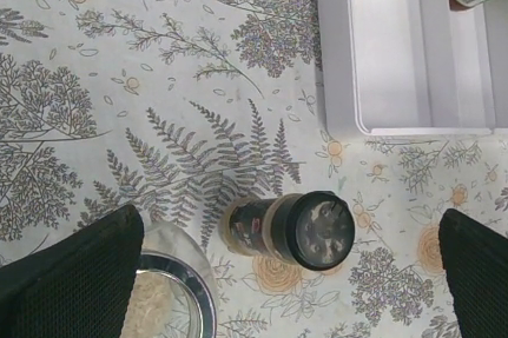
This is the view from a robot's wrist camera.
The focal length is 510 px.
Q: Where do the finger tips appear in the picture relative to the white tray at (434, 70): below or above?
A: below
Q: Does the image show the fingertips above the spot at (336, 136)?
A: no
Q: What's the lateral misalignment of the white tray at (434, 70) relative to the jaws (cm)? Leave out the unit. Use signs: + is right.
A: 11.7
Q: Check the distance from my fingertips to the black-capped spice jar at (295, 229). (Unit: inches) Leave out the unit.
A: 4.2
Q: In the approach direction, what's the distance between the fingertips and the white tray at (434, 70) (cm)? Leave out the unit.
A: 25.1
